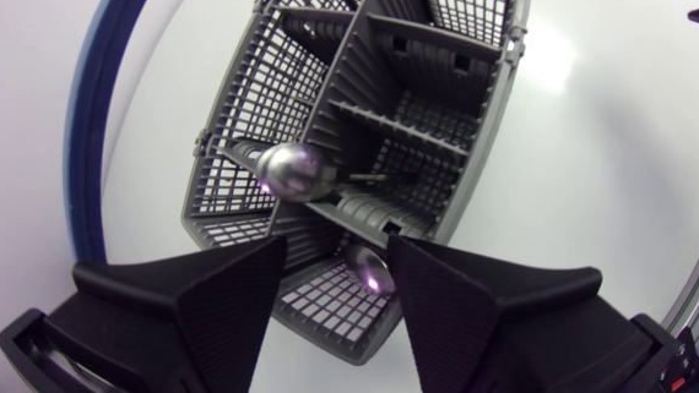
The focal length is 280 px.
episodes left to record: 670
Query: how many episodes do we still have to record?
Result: There are 670 episodes left to record.
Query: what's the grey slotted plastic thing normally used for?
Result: It's normally used to hold cutlery, such as in a dishwasher.
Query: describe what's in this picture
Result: A gripper's two dark fingers reach toward a grey plastic basket with several compartments and a couple of shiny metal utensils in it, on a white surface.
Query: What's the distance between point (302,60) and the basket seen at (385,107) in millimetres? Answer in JSON.
Result: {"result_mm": 76}
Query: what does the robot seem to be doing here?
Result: It seems to be picking up or placing metal utensils in a divided rack.
Query: Which is closer: the basket seen at (385,107), point (518,22)? Answer in JSON.
Result: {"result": "point (518,22)"}
